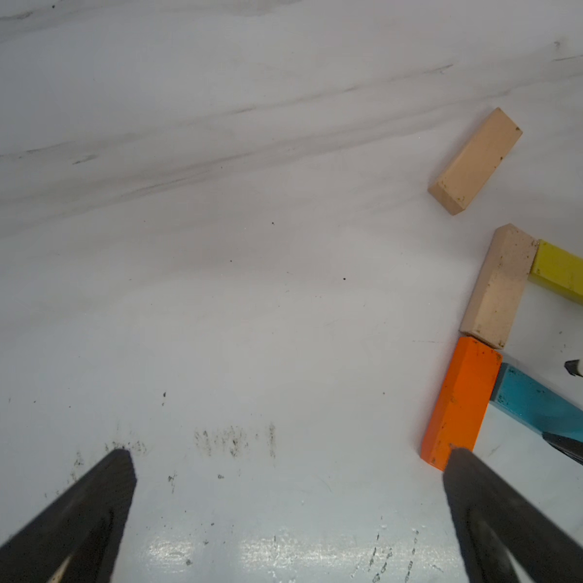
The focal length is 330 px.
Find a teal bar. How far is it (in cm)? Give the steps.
Location: (523, 397)
Opposite edges: (533, 430), (557, 394)
Size in pixels = sqrt((557 - 533)^2 + (430 - 394)^2) = 43 px
True size: about 3.0 cm
Distance from the camera = focal length * true size / size in pixels = 330 * 3.0 / 43 = 23.0 cm
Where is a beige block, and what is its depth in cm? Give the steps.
Location: (488, 320)
Opposite edges: (481, 340), (519, 230)
Size in pixels = sqrt((519 - 481)^2 + (340 - 230)^2) = 116 px
True size: about 8.8 cm
Distance from the camera = focal length * true size / size in pixels = 330 * 8.8 / 116 = 25.0 cm
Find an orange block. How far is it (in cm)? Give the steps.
Location: (462, 403)
Opposite edges: (438, 397), (484, 413)
Size in pixels = sqrt((484 - 438)^2 + (413 - 397)^2) = 49 px
True size: about 3.3 cm
Distance from the camera = focal length * true size / size in pixels = 330 * 3.3 / 49 = 22.2 cm
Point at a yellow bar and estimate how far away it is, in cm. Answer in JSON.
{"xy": [562, 272], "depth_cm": 25.5}
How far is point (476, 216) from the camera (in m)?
0.267
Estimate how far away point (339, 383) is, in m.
0.232
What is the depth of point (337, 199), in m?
0.249
